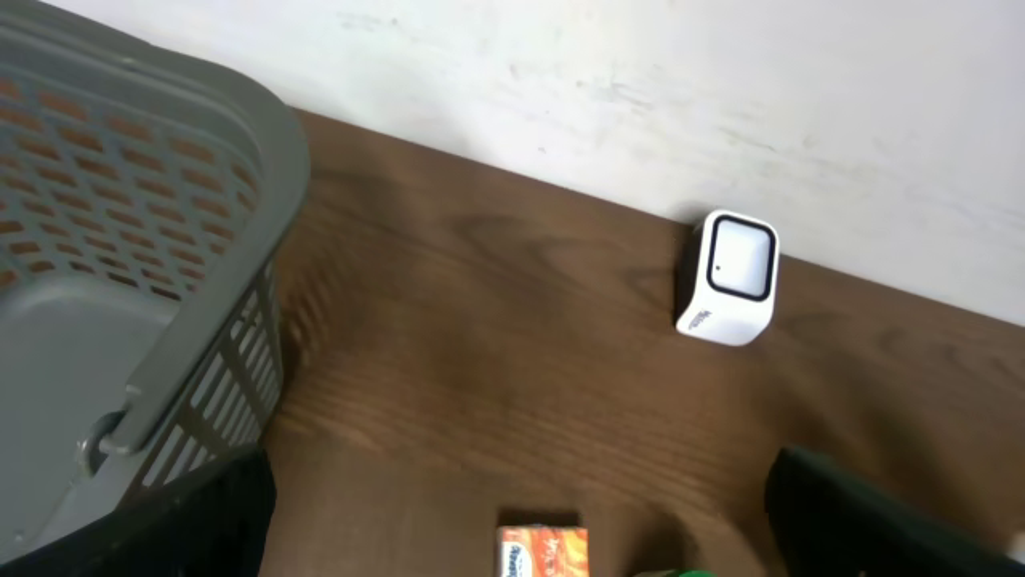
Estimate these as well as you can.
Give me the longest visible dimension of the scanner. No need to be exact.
14 cm

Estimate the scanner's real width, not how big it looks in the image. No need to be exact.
10 cm

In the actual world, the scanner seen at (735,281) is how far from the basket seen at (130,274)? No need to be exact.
56 cm

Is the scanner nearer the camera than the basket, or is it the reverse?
The basket

